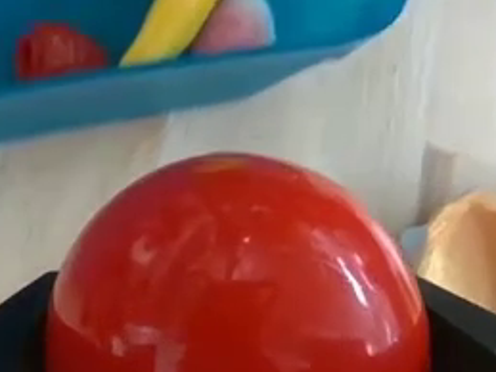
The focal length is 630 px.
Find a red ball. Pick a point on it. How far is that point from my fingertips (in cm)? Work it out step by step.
Where the fingertips would meet: at (243, 301), depth ~ 10.9 cm
Red ball: at (236, 344), depth ~ 7.3 cm
Forward = object depth - fingertip depth = 7.3 - 10.9 = -3.6 cm
Right of the fingertips ~ -0.4 cm
Down from the fingertips ~ -0.1 cm
Total distance = sqrt(forward**2 + right**2 + down**2) = sqrt((-3.6)**2 + (-0.4)**2 + (-0.1)**2) = 3.6 cm
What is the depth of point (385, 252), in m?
0.08
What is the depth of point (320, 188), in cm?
8.4
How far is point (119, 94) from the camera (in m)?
0.14
